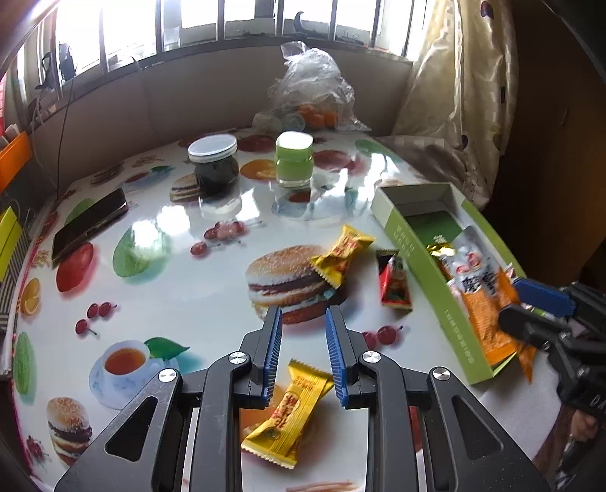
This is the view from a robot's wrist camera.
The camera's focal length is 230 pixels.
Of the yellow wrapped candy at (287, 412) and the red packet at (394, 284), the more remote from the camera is the red packet.
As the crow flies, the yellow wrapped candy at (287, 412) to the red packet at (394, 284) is 145 millimeters.
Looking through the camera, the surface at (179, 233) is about 250 millimeters away.
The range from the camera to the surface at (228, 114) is 455 millimeters.
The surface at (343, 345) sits 86 millimeters from the camera.
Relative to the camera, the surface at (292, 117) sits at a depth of 418 millimeters.
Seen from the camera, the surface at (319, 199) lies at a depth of 301 millimeters.
